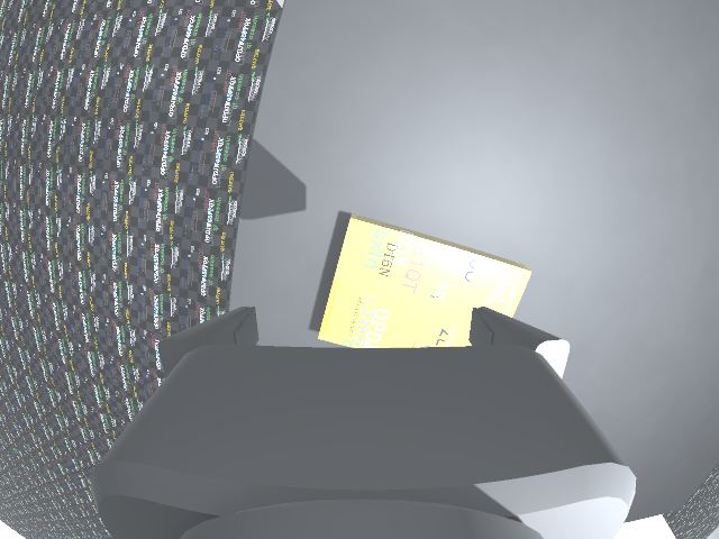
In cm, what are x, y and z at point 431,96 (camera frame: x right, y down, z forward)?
(6.6, -15.8, 30.4)

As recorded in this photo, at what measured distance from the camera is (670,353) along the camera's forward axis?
0.392 meters

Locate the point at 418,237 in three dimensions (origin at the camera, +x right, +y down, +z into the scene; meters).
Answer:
(0.053, -0.029, 0.325)

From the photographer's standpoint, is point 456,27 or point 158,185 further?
point 158,185

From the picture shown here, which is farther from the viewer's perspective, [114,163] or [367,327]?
[114,163]

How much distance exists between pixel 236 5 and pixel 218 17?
2.35 inches

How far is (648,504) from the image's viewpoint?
529 mm

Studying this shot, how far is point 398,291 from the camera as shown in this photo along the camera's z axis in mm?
341

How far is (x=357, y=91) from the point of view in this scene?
0.305 meters

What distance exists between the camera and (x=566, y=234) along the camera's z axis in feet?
1.123

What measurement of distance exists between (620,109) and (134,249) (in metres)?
1.223

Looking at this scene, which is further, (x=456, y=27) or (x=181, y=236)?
(x=181, y=236)

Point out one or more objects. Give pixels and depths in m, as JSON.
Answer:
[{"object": "book", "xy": [413, 289], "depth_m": 0.340}]

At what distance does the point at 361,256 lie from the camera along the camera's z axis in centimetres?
33.1

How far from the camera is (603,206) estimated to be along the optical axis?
0.331m

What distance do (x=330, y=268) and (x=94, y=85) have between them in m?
1.090

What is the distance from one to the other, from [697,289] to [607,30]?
0.360 metres

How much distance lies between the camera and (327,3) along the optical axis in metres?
0.277
